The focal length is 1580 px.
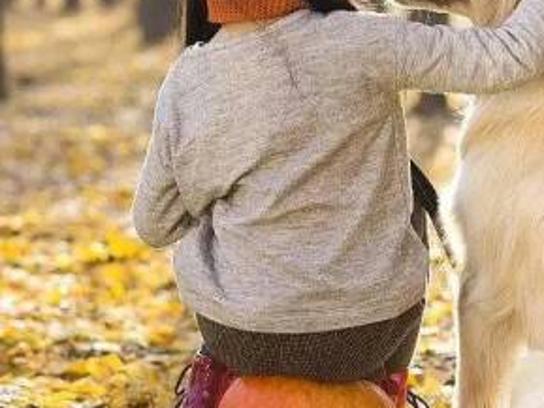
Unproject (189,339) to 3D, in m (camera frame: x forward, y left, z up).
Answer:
(7.04, 0.37, -0.60)

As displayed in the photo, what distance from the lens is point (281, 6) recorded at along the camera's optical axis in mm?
4327

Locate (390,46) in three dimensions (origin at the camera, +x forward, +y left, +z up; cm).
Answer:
(426, -32, 43)

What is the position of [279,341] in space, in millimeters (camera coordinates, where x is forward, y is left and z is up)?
(4461, -21, -386)

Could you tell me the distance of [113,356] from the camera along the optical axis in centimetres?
654

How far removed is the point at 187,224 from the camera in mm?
4697

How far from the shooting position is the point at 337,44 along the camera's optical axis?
429 centimetres

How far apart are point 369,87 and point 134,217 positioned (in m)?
0.84

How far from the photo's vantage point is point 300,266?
4419mm

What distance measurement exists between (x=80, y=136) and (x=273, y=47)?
10.6 m

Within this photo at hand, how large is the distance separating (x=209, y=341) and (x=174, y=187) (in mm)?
465

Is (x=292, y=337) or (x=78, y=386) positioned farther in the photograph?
(x=78, y=386)

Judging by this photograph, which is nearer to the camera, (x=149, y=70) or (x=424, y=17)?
(x=424, y=17)

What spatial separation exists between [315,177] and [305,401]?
641 millimetres

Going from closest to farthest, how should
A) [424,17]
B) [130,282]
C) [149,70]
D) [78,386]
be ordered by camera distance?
[78,386]
[130,282]
[424,17]
[149,70]

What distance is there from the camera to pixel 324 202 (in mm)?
4409

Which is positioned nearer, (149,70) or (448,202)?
(448,202)

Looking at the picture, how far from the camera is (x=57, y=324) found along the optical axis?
7.23 metres

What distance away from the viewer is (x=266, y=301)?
14.5 ft

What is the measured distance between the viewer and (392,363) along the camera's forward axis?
15.6ft

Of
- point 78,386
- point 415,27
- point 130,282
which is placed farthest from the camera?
point 130,282

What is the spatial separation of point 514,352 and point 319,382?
574 millimetres

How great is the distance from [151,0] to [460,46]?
19.4 metres
